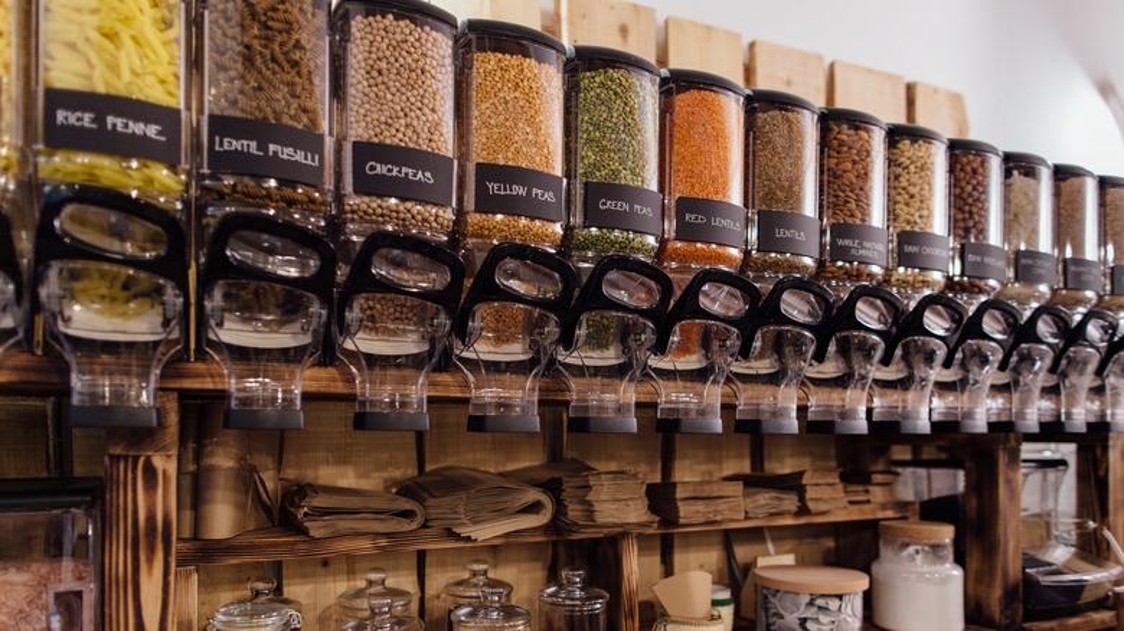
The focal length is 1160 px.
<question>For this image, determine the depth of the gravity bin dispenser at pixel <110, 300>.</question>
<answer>Around 1.20 m.</answer>
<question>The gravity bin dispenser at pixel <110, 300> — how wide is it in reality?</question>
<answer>I'd say 0.16 m.</answer>
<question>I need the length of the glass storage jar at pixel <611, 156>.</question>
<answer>around 0.26 m</answer>
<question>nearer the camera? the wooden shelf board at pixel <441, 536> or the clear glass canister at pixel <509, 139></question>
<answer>the clear glass canister</answer>
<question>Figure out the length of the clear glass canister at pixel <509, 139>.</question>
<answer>About 0.27 m.</answer>
